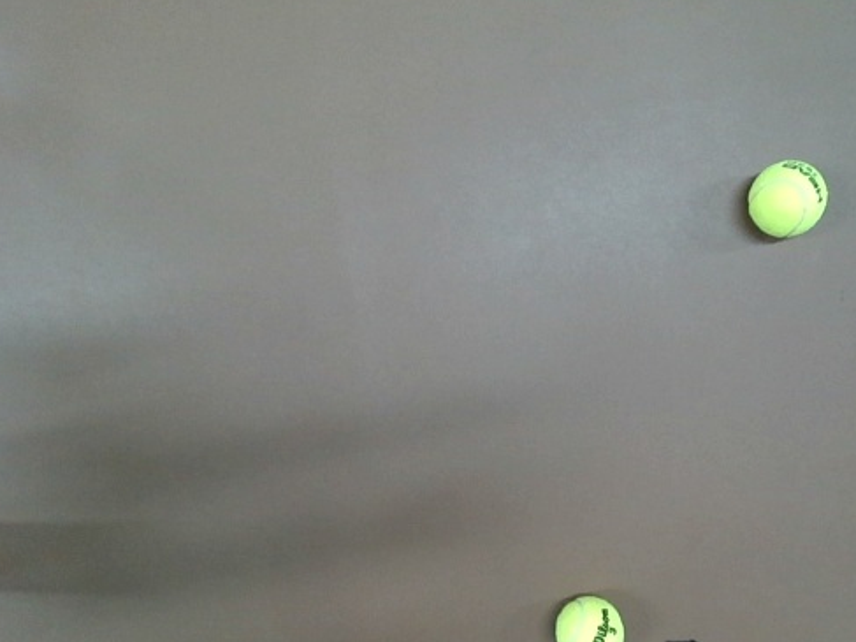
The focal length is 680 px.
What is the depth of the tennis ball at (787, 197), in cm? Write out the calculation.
Physical span ≈ 6.6 cm
Edge pixels: (771, 165), (804, 231)
Span in the image = √((804 − 771)² + (231 − 165)²) = 74 px
Depth = focal length × physical span / span in the image = 680 × 6.6 / 74 = 60.6 cm
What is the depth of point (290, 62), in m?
0.621
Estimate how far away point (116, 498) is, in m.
0.694
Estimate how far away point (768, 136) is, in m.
0.636
